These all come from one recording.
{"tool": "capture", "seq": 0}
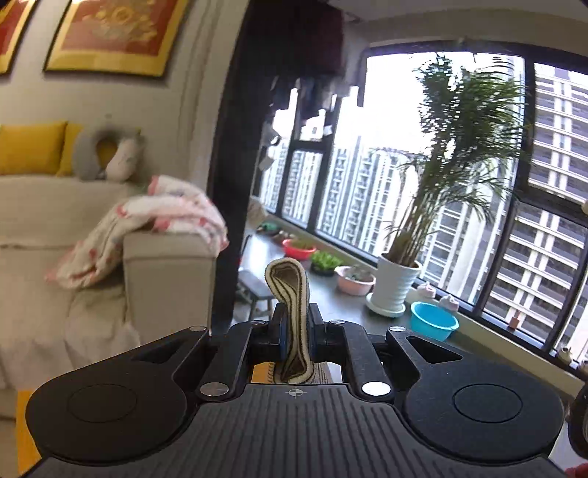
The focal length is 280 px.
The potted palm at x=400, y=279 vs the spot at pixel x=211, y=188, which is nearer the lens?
The spot at pixel x=211, y=188.

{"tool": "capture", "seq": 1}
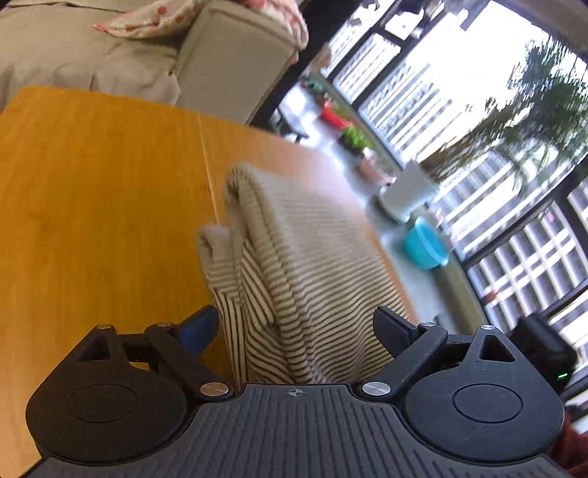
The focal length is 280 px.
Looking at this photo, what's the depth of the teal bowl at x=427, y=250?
5.4 feet.

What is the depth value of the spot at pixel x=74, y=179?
0.6 feet.

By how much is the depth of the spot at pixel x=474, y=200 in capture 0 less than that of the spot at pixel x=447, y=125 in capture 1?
1.5 feet.

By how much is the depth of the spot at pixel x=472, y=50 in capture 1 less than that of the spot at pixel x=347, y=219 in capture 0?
4.0 feet.

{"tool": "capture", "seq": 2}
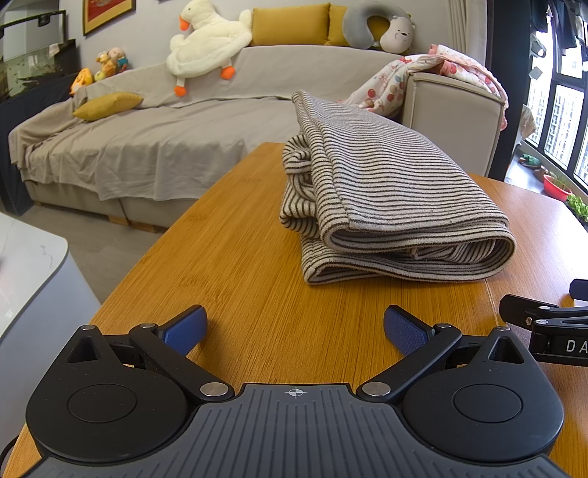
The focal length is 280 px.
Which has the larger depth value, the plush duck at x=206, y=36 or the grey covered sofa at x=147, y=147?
The plush duck.

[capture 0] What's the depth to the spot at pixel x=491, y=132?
4.2 feet.

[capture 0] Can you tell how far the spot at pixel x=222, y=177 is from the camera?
3.7 feet.

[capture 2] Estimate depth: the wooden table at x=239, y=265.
0.6 feet.

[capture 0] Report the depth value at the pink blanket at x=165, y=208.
2.4 feet.

